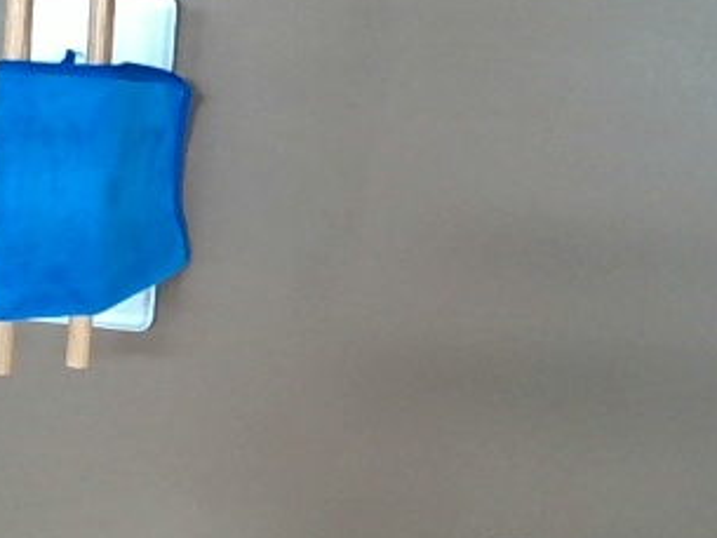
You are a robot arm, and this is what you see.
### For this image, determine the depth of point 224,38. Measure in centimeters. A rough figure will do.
The z-distance from the camera to point 224,38 is 63 cm.

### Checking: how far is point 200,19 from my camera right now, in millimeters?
Measured from the camera, point 200,19 is 628 mm away.

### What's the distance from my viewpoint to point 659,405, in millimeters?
The distance between the lens and point 659,405 is 698 mm.

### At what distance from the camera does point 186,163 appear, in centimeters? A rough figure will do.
Point 186,163 appears at a camera distance of 65 cm.

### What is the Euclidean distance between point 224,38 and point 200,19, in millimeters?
A string stretched from point 224,38 to point 200,19 would measure 21 mm.

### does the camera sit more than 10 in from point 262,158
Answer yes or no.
yes

